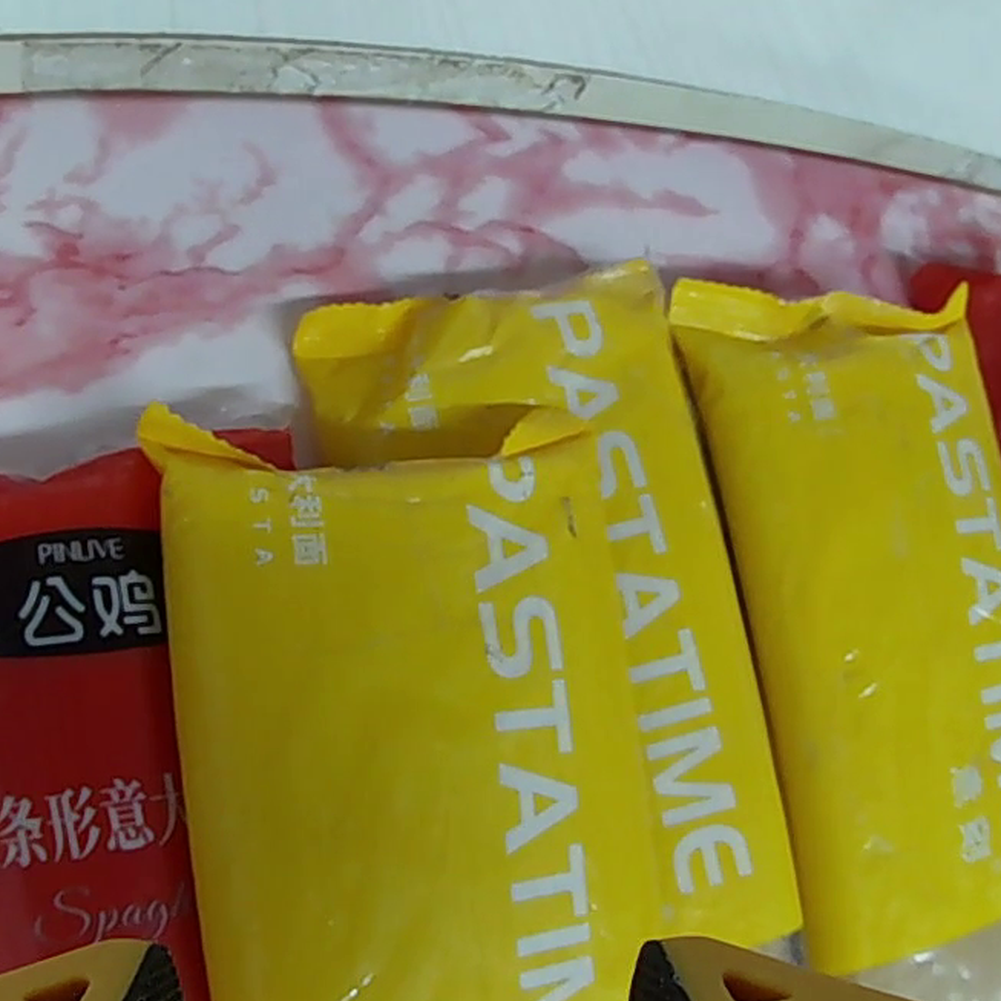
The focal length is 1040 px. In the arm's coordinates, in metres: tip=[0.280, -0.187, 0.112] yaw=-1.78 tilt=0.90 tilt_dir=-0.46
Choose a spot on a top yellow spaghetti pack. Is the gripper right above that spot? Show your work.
Top yellow spaghetti pack: pixel (382, 761)
Going straight down, the gripper lands at: (222, 925)
Gap right in the image ~ 0.025 m
Gap up in the image ~ 0.028 m
Image right, in the arm's axes = (cos(yaw), sin(yaw)) = (cos(-1.78), sin(-1.78)) = (-0.208, -0.978)
Image up, in the arm's axes = (-sin(yaw), cos(yaw)) = (0.978, -0.208)
Move = gap right * image right + gap up * image up = 0.025 * (-0.208, -0.978) + 0.028 * (0.978, -0.208) = (0.022, -0.030) m
New position = tip + move = (0.280, -0.187) + (0.022, -0.030) = (0.302, -0.217) m
Distance to move = sqrt(0.022**2 + (-0.030)**2) = 0.037 m
Lined up (within 0.02 m)? 0.037 >= 0.02, so no
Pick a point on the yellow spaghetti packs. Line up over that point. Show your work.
Yellow spaghetti packs: pixel (429, 669)
Going straight down, the gripper lands at: (222, 925)
Gap right in the image ~ 0.033 m
Gap up in the image ~ 0.043 m
Image right, in the arm's axes = (cos(yaw), sin(yaw)) = (cos(-1.78), sin(-1.78)) = (-0.208, -0.978)
Image up, in the arm's axes = (-sin(yaw), cos(yaw)) = (0.978, -0.208)
Move = gap right * image right + gap up * image up = 0.033 * (-0.208, -0.978) + 0.043 * (0.978, -0.208) = (0.035, -0.041) m
New position = tip + move = (0.280, -0.187) + (0.035, -0.041) = (0.315, -0.228) m
Distance to move = sqrt(0.035**2 + (-0.041)**2) = 0.054 m
Already lined up (within 0.02 m)? 0.054 >= 0.02, so no
